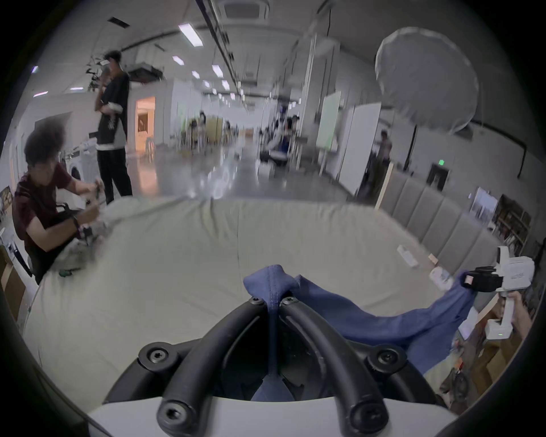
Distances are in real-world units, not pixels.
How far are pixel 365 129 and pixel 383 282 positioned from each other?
9.543 ft

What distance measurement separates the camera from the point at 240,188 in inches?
95.74

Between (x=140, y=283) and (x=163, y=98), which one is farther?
(x=163, y=98)

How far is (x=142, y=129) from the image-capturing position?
450.0cm

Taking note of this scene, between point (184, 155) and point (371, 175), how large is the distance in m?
5.799

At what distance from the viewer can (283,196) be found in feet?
7.785

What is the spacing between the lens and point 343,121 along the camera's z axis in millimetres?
3186

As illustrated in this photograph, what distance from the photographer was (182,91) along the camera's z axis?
4.635 metres

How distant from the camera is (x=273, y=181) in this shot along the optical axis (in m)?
2.932

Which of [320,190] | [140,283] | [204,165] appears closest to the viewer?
[140,283]

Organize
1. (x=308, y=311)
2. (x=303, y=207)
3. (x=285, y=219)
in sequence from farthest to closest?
(x=303, y=207), (x=285, y=219), (x=308, y=311)

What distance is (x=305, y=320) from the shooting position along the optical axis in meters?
0.071

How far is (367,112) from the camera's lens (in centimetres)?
221.7

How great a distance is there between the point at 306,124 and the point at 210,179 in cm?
419.6

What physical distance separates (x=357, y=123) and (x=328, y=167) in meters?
1.551

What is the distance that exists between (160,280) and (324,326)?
50.3cm

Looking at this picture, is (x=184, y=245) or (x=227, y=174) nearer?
(x=184, y=245)

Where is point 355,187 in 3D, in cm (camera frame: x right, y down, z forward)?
(152.9, -60.3, 275.2)

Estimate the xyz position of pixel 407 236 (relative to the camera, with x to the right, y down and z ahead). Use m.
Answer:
(0.867, 0.112, 0.811)

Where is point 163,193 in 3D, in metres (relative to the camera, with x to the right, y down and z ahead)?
(-1.601, -0.377, 1.988)

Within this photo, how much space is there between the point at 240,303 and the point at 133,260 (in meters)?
0.411

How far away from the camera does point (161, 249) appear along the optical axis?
1.615 feet

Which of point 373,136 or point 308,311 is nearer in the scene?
point 308,311
